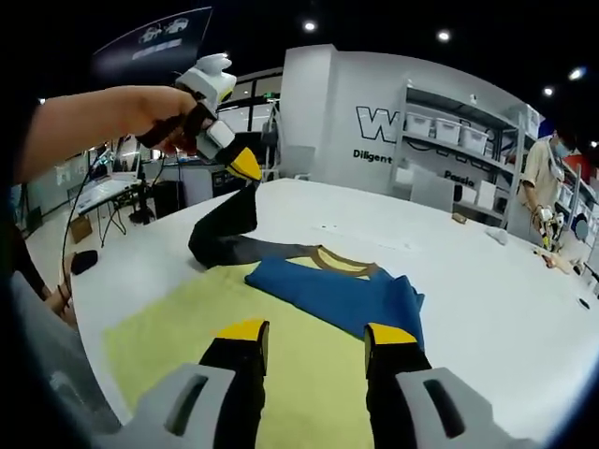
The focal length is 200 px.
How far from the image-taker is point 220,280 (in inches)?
11.70

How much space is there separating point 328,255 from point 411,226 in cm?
37.6

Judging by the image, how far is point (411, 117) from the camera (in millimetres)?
1588

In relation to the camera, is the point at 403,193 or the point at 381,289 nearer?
the point at 381,289

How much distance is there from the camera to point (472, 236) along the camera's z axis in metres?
0.596

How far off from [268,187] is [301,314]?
2.551ft

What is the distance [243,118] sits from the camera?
3287mm

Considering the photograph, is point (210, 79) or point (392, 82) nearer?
point (210, 79)

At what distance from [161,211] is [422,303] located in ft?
9.523

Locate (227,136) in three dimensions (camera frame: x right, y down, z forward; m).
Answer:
(-0.094, -0.113, 0.192)

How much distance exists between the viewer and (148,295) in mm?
233

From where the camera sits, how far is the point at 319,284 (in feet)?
1.016

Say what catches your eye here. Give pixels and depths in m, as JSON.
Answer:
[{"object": "blue sleeve", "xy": [337, 292], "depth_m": 0.297}, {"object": "dark sleeve", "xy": [225, 220], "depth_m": 0.277}]

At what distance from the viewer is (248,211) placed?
259 millimetres

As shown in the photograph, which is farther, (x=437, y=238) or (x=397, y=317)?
(x=437, y=238)

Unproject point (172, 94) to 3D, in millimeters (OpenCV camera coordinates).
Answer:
(-150, -153, 134)

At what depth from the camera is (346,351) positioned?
0.204 metres

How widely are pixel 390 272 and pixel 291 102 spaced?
2.676 metres
